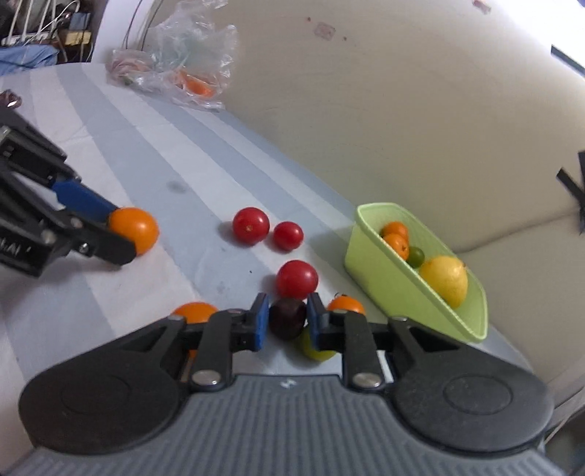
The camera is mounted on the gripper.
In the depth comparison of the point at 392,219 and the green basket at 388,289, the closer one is the green basket at 388,289.
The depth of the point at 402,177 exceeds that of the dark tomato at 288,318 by 22 cm.
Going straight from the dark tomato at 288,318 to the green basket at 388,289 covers 11 cm.
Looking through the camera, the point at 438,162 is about 34 cm away.
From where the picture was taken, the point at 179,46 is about 42 cm away.
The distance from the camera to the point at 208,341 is 8 cm.
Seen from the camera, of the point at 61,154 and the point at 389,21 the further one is the point at 389,21.
